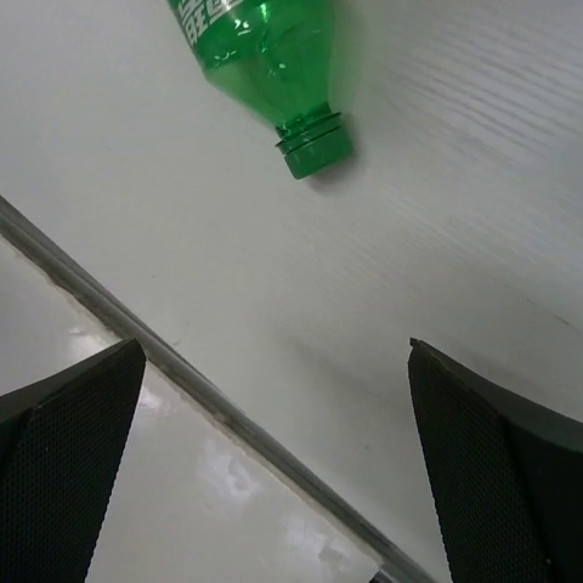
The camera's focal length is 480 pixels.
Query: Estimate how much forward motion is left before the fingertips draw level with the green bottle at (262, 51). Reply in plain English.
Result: Along the gripper's pointing direction, the green bottle at (262, 51) lies ahead of the fingertips by 11.1 cm.
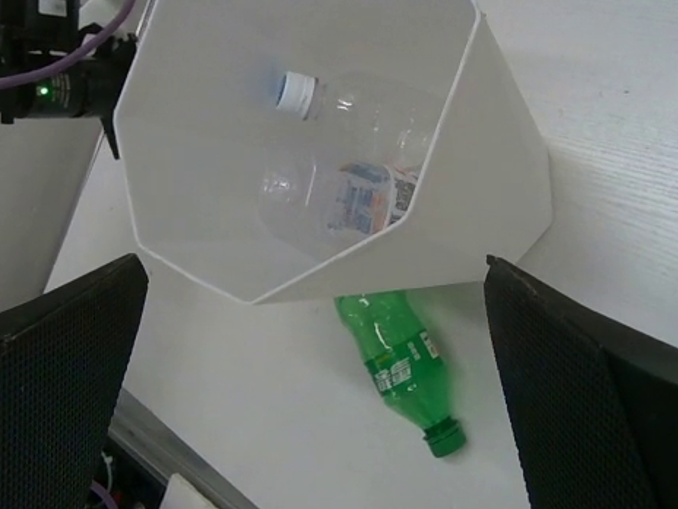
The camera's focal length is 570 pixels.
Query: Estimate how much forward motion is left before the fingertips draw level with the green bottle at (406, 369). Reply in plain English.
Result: Along the gripper's pointing direction, the green bottle at (406, 369) lies ahead of the fingertips by 10.5 cm.
